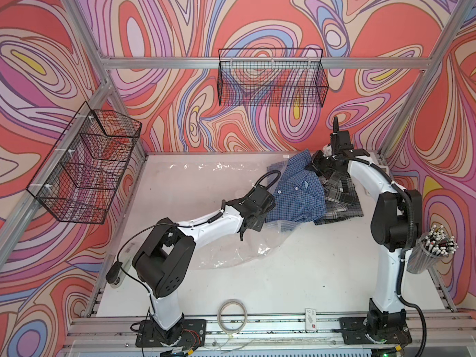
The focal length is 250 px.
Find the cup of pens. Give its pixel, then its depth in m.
(438, 243), 0.759 m
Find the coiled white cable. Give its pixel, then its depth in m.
(230, 331), 0.742 m
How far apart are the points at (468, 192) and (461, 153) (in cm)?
12.2
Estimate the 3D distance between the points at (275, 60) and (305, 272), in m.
0.747
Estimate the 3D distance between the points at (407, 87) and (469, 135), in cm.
34.2
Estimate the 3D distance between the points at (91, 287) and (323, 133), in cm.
110.8
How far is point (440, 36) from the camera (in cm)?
85.0
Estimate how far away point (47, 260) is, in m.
0.688
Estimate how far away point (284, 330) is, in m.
0.762
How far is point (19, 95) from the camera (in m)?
0.606
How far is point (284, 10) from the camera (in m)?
0.813
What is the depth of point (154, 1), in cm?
78.8
